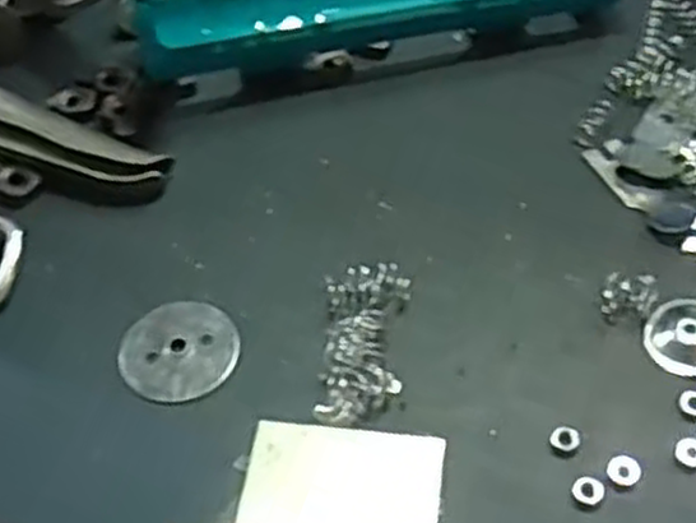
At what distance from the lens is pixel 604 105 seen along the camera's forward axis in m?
0.466

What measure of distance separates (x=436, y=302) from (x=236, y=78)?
0.171m

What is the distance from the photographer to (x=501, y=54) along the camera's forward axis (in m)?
0.508

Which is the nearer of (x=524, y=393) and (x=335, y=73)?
(x=524, y=393)

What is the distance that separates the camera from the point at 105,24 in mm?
528

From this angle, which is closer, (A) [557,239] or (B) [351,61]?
(A) [557,239]

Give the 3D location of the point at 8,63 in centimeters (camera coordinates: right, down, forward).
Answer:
(-17.6, -10.3, 50.9)

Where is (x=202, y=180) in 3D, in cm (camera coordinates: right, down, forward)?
(-6.8, -3.8, 45.8)

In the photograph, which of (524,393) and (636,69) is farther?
(636,69)

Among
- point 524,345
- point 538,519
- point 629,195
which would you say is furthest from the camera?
point 629,195

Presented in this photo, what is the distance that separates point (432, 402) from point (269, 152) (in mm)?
153

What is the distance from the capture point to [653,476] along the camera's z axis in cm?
35.9

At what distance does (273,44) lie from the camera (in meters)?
0.466

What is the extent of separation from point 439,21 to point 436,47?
3.0 centimetres

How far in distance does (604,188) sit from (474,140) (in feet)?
0.214

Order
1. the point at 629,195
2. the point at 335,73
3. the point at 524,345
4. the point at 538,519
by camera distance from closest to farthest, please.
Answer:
the point at 538,519 < the point at 524,345 < the point at 629,195 < the point at 335,73

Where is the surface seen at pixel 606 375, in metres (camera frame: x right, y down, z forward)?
(0.103, 0.045, 0.387)

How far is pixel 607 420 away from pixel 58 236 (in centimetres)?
24.6

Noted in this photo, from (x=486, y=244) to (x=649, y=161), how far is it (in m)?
0.090

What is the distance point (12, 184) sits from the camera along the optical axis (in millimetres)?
456

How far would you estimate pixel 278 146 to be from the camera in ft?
1.542

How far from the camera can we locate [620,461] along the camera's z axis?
1.185ft

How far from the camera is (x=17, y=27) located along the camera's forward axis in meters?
0.511
